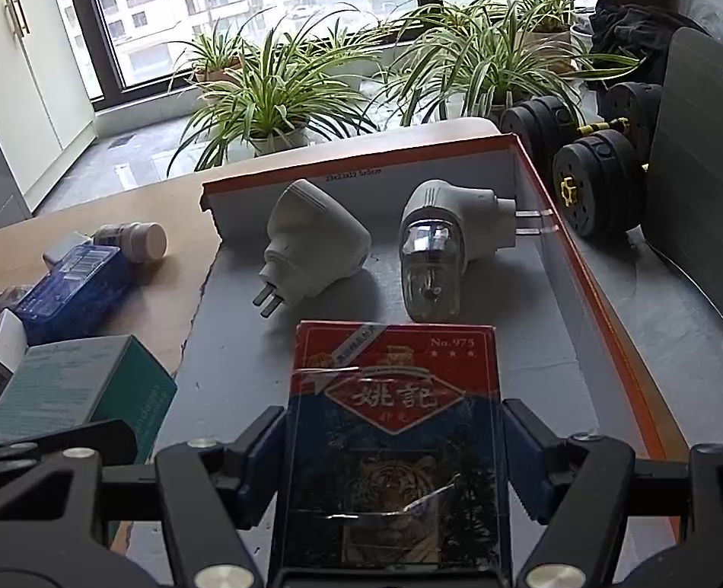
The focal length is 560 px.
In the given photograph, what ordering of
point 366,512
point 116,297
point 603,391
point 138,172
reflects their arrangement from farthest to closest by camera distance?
point 138,172
point 116,297
point 603,391
point 366,512

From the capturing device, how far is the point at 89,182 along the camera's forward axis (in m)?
1.636

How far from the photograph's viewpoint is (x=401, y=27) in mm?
1453

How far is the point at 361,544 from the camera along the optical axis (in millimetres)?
109

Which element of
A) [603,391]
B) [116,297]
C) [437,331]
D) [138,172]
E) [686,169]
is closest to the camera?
[437,331]

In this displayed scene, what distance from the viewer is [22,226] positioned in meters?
0.558

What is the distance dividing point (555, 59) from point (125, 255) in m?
1.136

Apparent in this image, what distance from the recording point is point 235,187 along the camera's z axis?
0.402m

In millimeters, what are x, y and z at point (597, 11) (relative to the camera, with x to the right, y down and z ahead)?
(615, -744, 1275)

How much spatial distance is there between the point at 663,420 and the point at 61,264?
0.409 metres

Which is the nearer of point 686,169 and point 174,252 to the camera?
point 174,252

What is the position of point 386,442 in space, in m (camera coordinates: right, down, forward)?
(0.005, 0.034, 0.128)

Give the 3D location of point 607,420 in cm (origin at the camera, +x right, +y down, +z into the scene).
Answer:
(10.8, 5.6, 23.0)

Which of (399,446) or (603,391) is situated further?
(603,391)

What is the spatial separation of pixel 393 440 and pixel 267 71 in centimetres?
128.2

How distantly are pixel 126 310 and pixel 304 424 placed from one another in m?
0.300

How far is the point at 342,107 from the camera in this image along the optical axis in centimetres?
126.4

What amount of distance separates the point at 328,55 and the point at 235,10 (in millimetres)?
740

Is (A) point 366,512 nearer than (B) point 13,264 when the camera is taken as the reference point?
Yes

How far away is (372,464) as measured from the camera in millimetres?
123

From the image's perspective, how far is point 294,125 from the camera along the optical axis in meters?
1.285

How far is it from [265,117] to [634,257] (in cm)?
83.8

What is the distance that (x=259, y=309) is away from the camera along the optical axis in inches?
13.81
